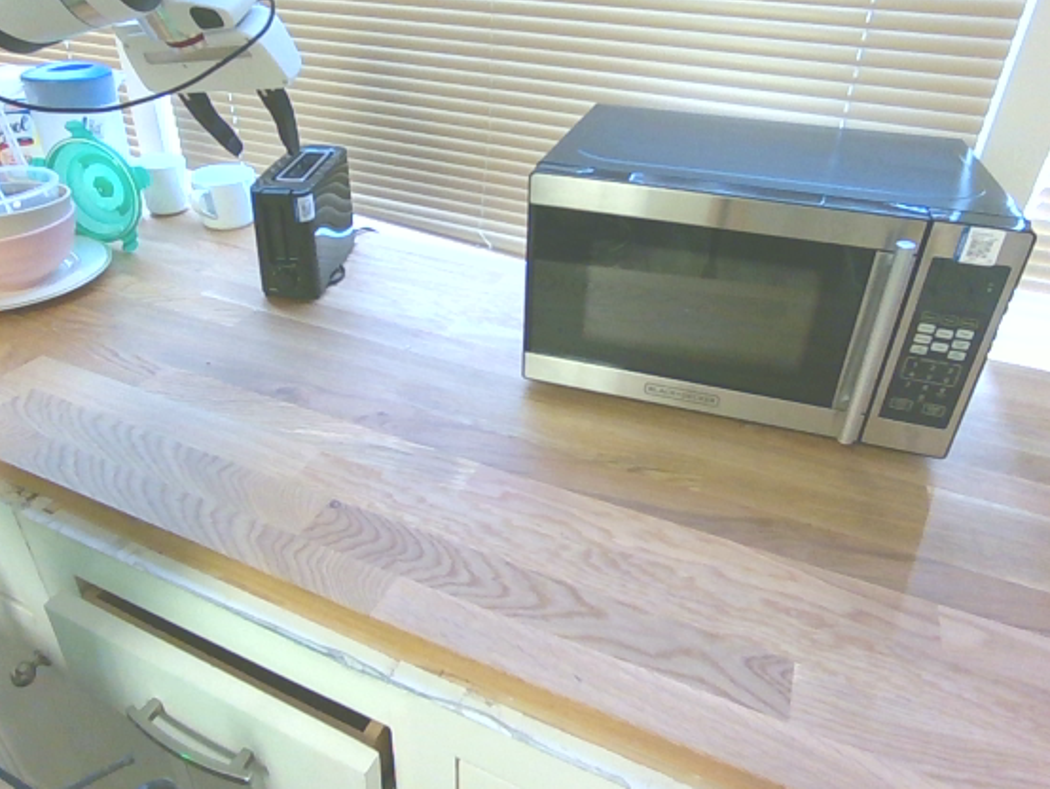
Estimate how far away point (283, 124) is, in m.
0.84
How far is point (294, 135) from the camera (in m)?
0.86
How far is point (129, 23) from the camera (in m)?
0.79
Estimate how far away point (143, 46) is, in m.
0.80
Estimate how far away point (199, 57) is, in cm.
78.6
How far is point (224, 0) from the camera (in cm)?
70.8
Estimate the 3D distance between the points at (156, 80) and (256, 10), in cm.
17.5
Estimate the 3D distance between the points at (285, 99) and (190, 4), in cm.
14.1
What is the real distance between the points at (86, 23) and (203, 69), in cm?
16.1
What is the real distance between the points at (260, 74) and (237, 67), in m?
0.03
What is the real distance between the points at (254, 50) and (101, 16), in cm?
15.2
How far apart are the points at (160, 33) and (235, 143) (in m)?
0.18
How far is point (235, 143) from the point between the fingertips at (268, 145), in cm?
4.1
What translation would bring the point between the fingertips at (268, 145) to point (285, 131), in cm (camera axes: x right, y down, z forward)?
3.3, -0.3, -4.6
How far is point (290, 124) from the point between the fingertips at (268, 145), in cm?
6.2
